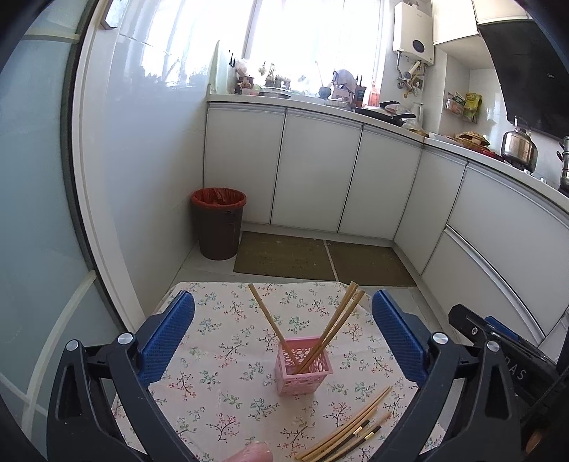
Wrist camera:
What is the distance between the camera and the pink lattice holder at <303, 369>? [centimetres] 32 centimeters
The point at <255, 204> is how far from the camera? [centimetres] 121 centimeters
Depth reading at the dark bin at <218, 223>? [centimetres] 94 centimeters
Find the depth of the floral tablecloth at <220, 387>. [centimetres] 31 centimeters
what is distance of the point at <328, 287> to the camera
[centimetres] 58 centimeters
